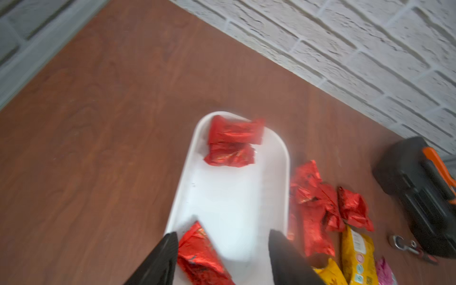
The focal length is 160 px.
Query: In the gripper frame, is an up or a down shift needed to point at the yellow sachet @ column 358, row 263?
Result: Down.
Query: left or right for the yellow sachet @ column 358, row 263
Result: Right.
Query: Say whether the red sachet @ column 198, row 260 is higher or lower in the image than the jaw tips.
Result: Lower.
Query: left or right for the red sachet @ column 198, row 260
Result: Left.
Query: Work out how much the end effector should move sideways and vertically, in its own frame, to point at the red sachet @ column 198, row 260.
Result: Left 3.8cm and down 14.9cm.
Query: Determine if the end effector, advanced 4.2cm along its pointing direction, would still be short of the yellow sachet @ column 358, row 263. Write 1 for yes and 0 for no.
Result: 1
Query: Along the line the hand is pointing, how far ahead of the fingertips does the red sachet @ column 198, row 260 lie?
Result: 6.8cm.
